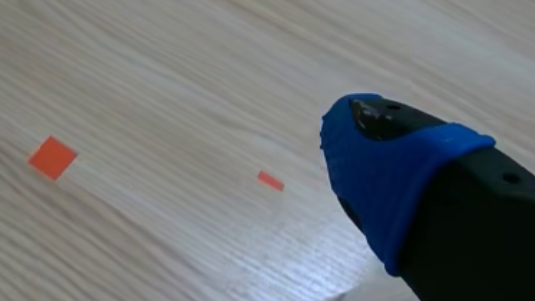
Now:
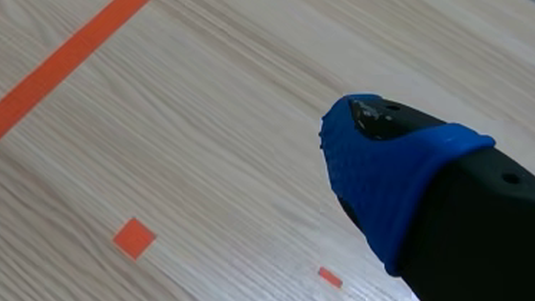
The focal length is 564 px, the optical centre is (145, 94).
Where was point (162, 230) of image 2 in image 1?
[83, 146]
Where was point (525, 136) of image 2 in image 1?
[470, 23]
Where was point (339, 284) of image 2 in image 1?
[281, 187]
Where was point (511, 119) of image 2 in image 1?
[455, 7]
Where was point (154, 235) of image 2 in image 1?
[74, 153]
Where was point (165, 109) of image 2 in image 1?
[82, 22]
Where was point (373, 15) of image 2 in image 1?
out of view
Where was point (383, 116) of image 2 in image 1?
on the gripper
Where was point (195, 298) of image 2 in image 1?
[123, 215]
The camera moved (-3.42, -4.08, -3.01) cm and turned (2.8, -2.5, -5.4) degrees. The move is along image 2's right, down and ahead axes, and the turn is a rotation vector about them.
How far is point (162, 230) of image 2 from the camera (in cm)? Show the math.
Same point in image 1: (83, 146)
Lens distortion: small
With the camera's turn undone = (83, 146) rotated by (-2.8, 2.5, 5.4) degrees = (102, 169)
Parallax in y = 169 - 230 = -61 px
Pixels from centre = 169 - 94 = 75 px
Depth = (focal length × move down - pixels from centre × move ahead) / parallax = (564 × (-4.08) - 75 × (-3.01)) / (-61) = (-2301.12 - (-225.75)) / (-61) = -2075.37 / (-61) = 34.0 cm
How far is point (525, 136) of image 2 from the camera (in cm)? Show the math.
Same point in image 1: (470, 23)
Lens distortion: too large to triangulate
Depth by eye ≈ 41.9 cm
